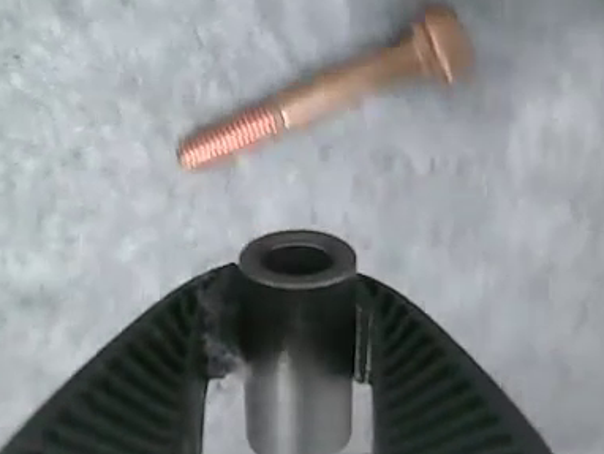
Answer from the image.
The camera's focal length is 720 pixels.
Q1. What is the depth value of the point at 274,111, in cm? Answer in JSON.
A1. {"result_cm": 17.5}

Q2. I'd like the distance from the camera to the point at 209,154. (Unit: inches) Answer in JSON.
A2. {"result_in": 7.1}

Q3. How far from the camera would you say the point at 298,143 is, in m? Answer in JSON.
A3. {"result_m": 0.180}

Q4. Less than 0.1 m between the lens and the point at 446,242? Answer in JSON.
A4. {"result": false}

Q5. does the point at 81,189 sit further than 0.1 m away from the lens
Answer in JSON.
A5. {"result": true}

